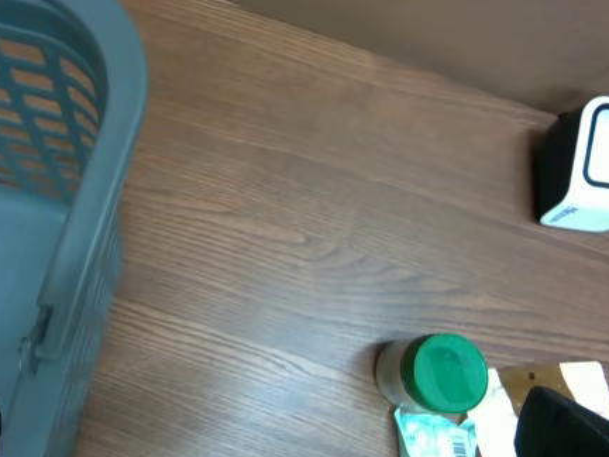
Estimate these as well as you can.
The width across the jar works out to 6.0 cm.
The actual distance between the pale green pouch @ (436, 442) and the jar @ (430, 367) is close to 9.4 cm.
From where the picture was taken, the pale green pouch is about 42.0 cm away.
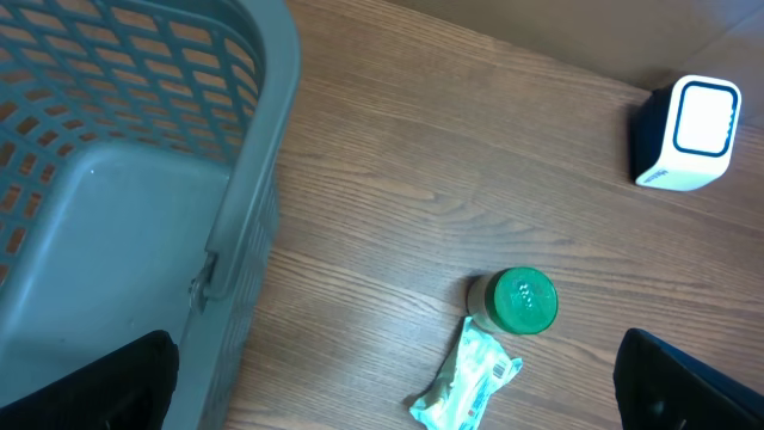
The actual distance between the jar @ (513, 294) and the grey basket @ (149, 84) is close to 36.7 cm.
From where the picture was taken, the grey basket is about 30.7 cm away.
